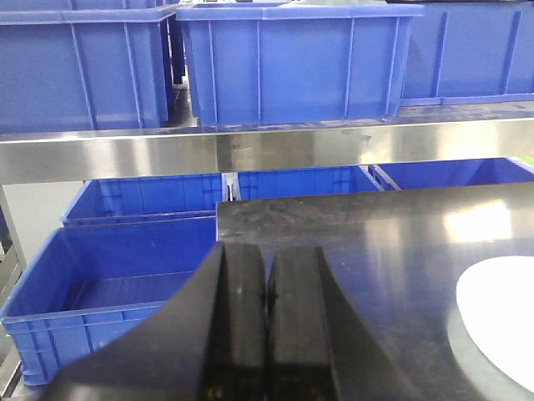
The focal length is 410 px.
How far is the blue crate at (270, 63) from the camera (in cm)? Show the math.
Actual size ~ 32.9 cm
Edges: (187, 65), (405, 60)
Size in pixels = sqrt((405 - 187)**2 + (65 - 60)**2) = 218 px
Distance = focal length * actual size / size in pixels = 410 * 32.9 / 218 = 61.9 cm
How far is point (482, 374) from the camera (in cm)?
32.4
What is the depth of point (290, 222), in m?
0.541
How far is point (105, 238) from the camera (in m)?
1.090
